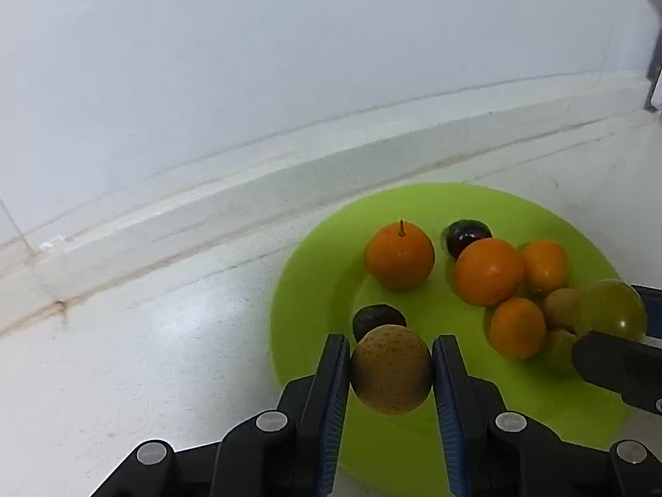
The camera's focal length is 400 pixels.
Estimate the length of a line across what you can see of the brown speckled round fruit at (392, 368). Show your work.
True size ≈ 2.7 cm
Edges: (392, 324), (392, 415)
Size in the image = 415 - 324 = 91 px
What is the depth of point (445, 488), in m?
0.15
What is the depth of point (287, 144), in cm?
26.9
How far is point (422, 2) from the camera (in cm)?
24.6
